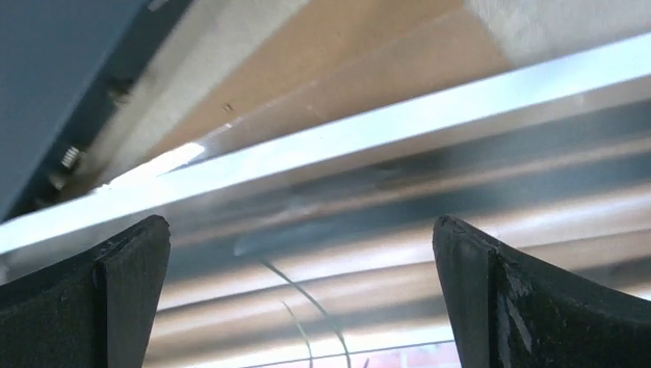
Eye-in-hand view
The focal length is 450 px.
[INFO] the surface at [376, 42] depth value: 214 millimeters.
[INFO] the surface at [381, 291] depth estimate: 243 millimeters.
[INFO] the surface at [140, 250] distance from lens: 120 millimeters.
[INFO] front-most of the surface at [488, 325], the surface at [197, 323]: The surface at [488, 325].
[INFO] range to the surface at [411, 156]: 221 millimeters.
[INFO] Distance (the surface at [140, 250], the surface at [197, 323]): 163 millimeters.
[INFO] dist the surface at [411, 156] to the surface at [488, 325]: 121 millimeters.
